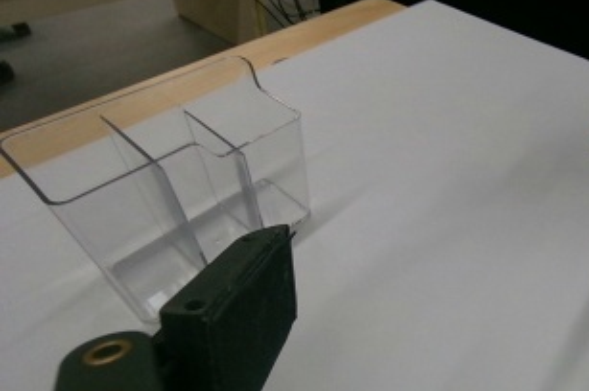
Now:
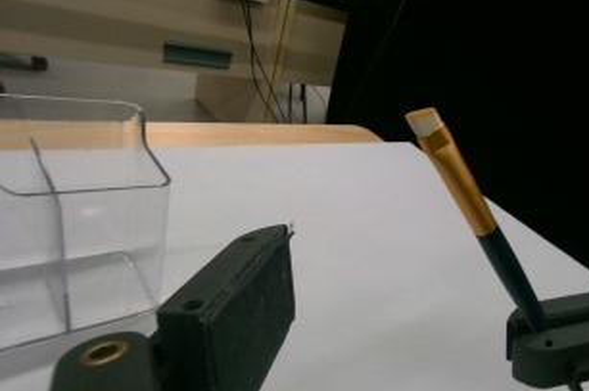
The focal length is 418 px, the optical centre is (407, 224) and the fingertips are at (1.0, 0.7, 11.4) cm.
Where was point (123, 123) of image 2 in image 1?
[237, 74]
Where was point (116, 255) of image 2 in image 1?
[260, 183]
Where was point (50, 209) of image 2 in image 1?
[239, 159]
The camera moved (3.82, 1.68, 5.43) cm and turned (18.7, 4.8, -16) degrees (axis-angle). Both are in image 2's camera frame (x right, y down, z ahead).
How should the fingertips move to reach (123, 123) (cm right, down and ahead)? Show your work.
In image 1: (237, 74)
Lens distortion: small
Without the rotation = (237, 74) rotated by (-18.7, -4.8, 16) degrees = (238, 169)
Disparity in x = 238 - 123 = 115 px
Pixels from centre = 238 - 407 = -169 px
Depth = (focal length * move right - pixels from centre * move ahead) / disparity = (418 * 3.82 - (-169) * 5.43) / 115 = (1596.76 - (-917.67)) / 115 = 2514.43 / 115 = 21.9 cm
Right of the camera ~ -15.0 cm
Down from the camera ~ -5.4 cm
From the fingertips = (right, down, depth) - fingertips = (-15.0, -5.4, 21.9) - (1.0, 0.7, 11.4) = (-16.0, -6.1, 10.5) cm
Between the fingers? no
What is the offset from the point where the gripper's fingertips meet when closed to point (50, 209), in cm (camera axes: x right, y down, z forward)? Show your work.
In image 1: (239, 159)
Lens distortion: small
Without the rotation = (239, 159) rotated by (-18.7, -4.8, 16) degrees = (206, 245)
Disparity in x = 206 - 50 = 156 px
Pixels from centre = 206 - 407 = -201 px
Depth = (focal length * move right - pixels from centre * move ahead) / disparity = (418 * 3.82 - (-201) * 5.43) / 156 = (1596.76 - (-1091.43)) / 156 = 2688.19 / 156 = 17.2 cm
Right of the camera ~ -14.9 cm
Down from the camera ~ -0.6 cm
From the fingertips = (right, down, depth) - fingertips = (-14.9, -0.6, 17.2) - (1.0, 0.7, 11.4) = (-15.9, -1.3, 5.8) cm
Between the fingers? no
